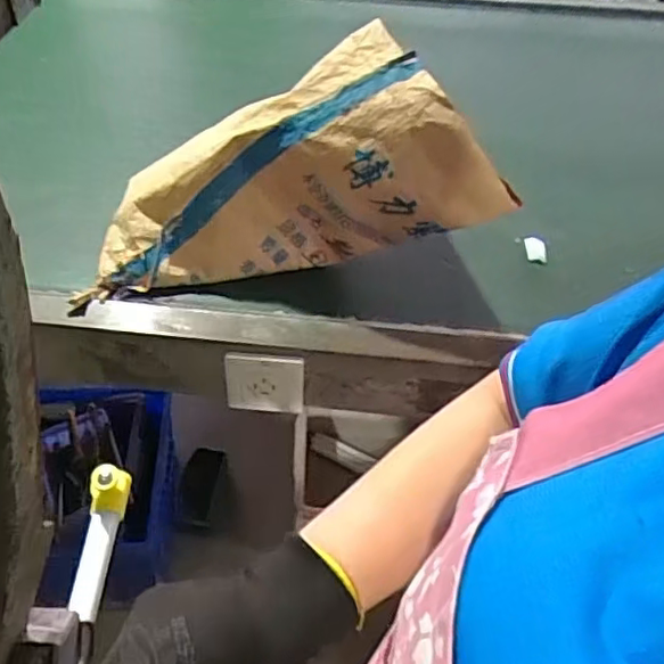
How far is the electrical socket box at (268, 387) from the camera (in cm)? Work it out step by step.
Opposite edges: (225, 382), (304, 382)
Real size ≈ 9.0 cm
Apparent size = 304 - 225 = 79 px
Focal length ≈ 680 px
Distance from the camera = focal length · real size / apparent size = 680 · 9.0 / 79 = 77.5 cm
